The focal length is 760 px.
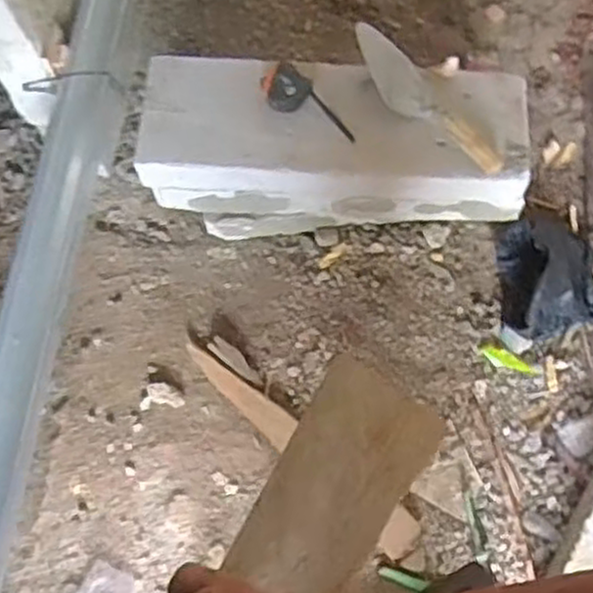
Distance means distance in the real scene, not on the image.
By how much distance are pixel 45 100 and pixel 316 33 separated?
593mm

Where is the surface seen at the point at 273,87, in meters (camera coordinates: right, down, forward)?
(-0.034, -0.313, 1.145)

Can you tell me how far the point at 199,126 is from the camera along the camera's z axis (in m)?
1.146

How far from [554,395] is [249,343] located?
0.512 metres

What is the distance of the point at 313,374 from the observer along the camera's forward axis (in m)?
1.268

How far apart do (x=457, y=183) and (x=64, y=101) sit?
568mm

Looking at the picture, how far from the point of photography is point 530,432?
1.225 meters

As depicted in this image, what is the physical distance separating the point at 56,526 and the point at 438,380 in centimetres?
64.9

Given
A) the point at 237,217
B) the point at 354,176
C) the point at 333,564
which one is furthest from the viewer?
the point at 237,217

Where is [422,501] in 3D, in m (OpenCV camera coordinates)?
(0.200, 0.326, 1.210)

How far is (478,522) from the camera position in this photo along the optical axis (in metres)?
1.186

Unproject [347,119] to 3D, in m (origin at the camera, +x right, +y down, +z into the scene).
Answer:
(0.078, -0.268, 1.156)

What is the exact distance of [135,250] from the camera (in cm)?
133.4

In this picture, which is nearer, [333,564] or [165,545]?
[333,564]

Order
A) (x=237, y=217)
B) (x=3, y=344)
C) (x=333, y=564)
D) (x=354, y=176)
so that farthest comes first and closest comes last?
(x=237, y=217) → (x=354, y=176) → (x=3, y=344) → (x=333, y=564)

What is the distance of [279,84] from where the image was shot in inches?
45.11

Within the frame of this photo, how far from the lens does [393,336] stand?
1289 millimetres

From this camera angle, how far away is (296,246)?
52.51 inches

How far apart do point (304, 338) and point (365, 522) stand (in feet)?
2.625

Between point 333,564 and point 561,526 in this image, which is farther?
point 561,526

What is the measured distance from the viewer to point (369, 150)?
1155 millimetres

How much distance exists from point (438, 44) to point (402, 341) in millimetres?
597

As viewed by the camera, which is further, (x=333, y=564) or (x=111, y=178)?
(x=111, y=178)
